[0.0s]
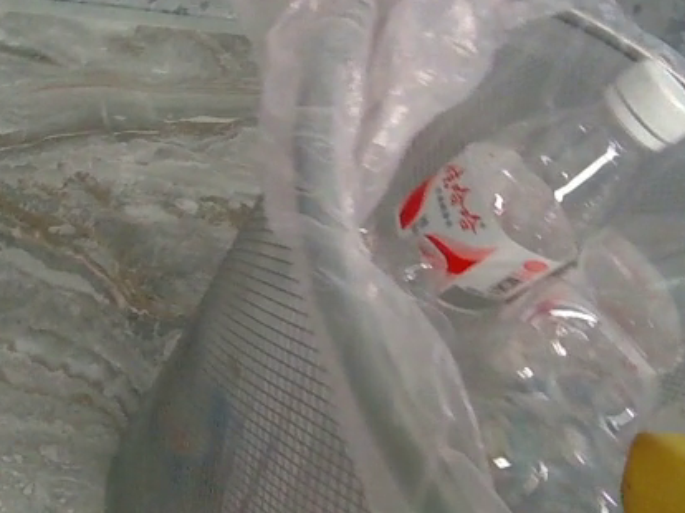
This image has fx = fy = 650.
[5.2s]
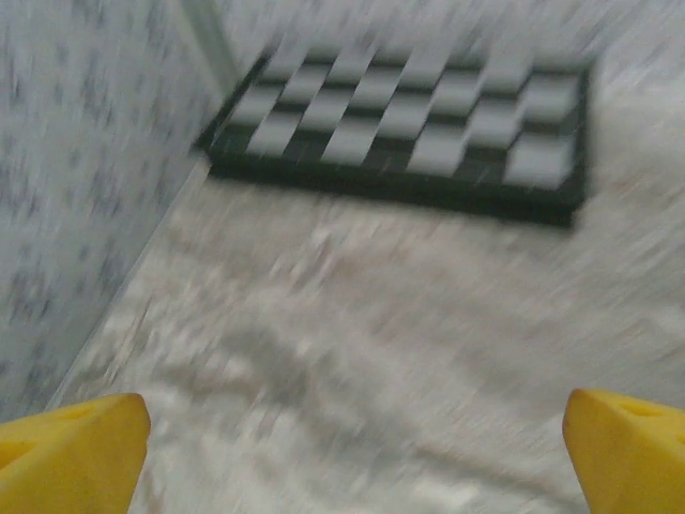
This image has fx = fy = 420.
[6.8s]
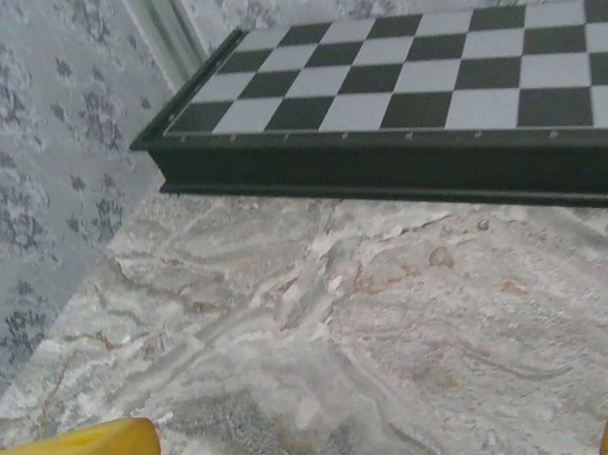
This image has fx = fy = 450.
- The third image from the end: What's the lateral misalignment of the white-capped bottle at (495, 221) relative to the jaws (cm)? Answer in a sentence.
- In the left-right direction, the white-capped bottle at (495, 221) is displaced from the claw by 8.0 cm right.
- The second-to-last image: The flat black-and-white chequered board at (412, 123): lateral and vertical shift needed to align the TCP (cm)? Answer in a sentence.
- To point right at the flat black-and-white chequered board at (412, 123), I need to shift 5.4 cm right and 1.7 cm up.
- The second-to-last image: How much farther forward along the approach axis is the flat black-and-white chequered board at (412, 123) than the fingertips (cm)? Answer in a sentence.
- The forward offset of the flat black-and-white chequered board at (412, 123) from the gripper's fingertips along the gripper's axis is 32.8 cm.
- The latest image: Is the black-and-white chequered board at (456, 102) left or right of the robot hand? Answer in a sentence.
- The side of the gripper that the black-and-white chequered board at (456, 102) is on is the right.
